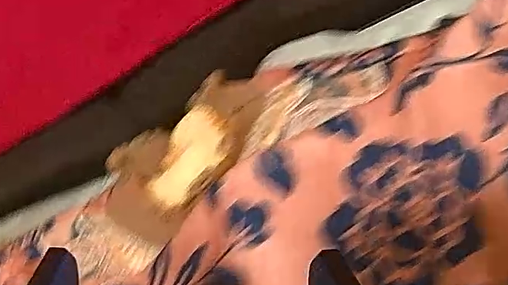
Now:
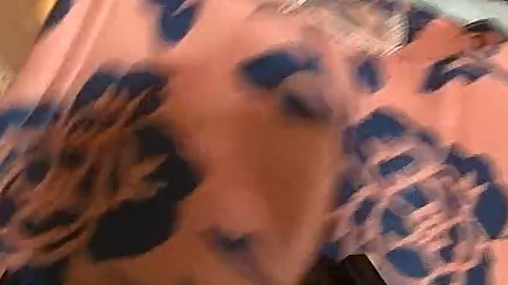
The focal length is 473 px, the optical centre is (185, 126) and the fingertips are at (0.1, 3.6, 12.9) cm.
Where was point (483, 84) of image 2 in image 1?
[437, 80]
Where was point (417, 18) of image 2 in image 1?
[392, 55]
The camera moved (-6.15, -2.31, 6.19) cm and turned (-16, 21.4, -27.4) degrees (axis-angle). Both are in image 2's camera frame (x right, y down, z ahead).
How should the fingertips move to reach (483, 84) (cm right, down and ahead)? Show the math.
Same point in image 1: (437, 80)
Lens distortion: noticeable, but triangulation still works here
With the camera's turn undone = (437, 80) rotated by (16, -21.4, 27.4) degrees = (273, 32)
Shift in x = 273 - 483 = -210 px
Pixels from centre = 273 - 185 = 88 px
Depth = (focal length * move right - pixels from centre * move ahead) / shift = (473 * (-6.15) - 88 * 6.19) / (-210) = (-2908.95 - 544.72) / (-210) = -3453.67 / (-210) = 16.4 cm
Right of the camera ~ 12.0 cm
Down from the camera ~ -1.7 cm
Offset = (right, down, depth) - fingertips = (12.0, -1.7, 16.4) - (0.1, 3.6, 12.9) = (11.9, -5.3, 3.5) cm
If I closed now, would that point be between the fingertips? no
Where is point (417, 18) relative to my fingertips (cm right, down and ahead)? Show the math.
Same point in image 1: (392, 55)
Lens distortion: noticeable, but triangulation still works here
With the camera's turn undone = (392, 55) rotated by (16, -21.4, 27.4) degrees = (254, -10)
Shift in x = 254 - 417 = -163 px
Pixels from centre = 254 - 185 = 69 px
Depth = (focal length * move right - pixels from centre * move ahead) / shift = (473 * (-6.15) - 69 * 6.19) / (-163) = (-2908.95 - 427.11) / (-163) = -3336.06 / (-163) = 20.5 cm
Right of the camera ~ 11.2 cm
Down from the camera ~ -5.2 cm
Offset = (right, down, depth) - fingertips = (11.2, -5.2, 20.5) - (0.1, 3.6, 12.9) = (11.1, -8.8, 7.6) cm
If I closed now, would that point be between the fingertips? no
